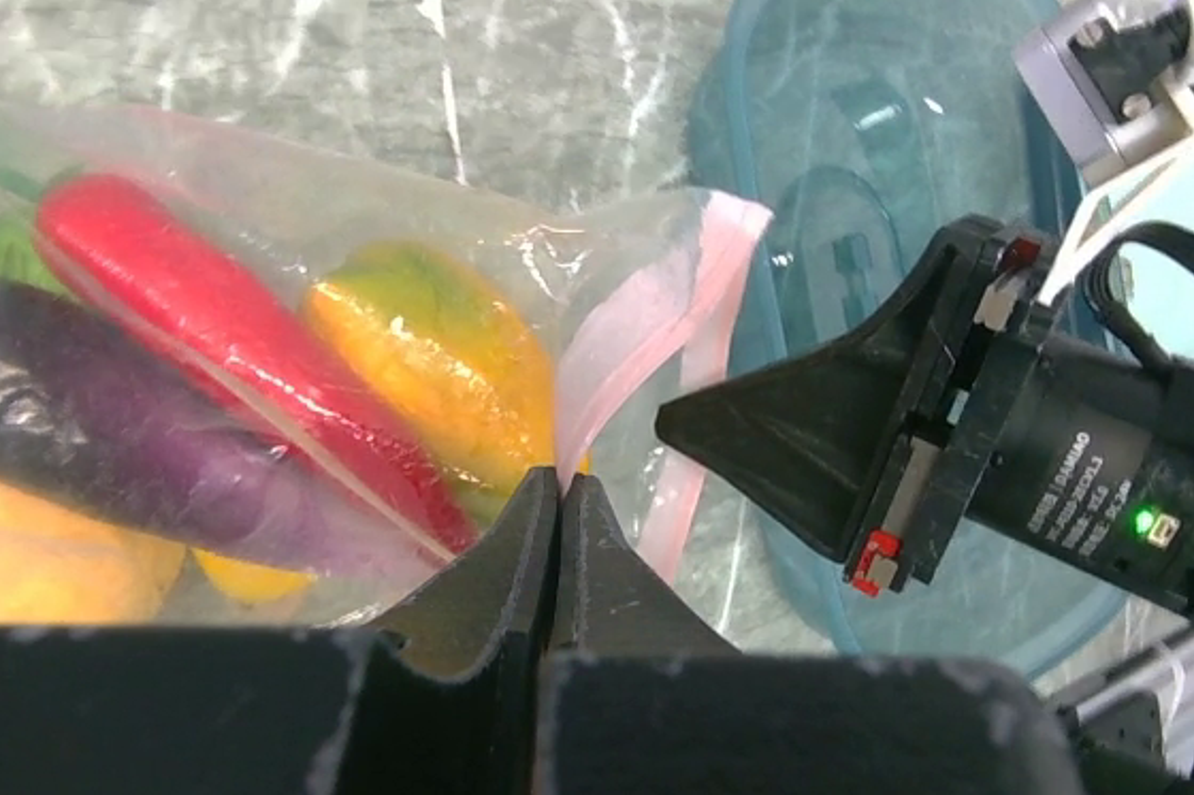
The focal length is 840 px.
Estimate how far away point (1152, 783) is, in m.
0.49
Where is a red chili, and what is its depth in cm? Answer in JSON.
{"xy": [109, 241], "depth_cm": 20.8}
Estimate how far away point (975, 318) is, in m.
0.20
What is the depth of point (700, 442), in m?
0.28
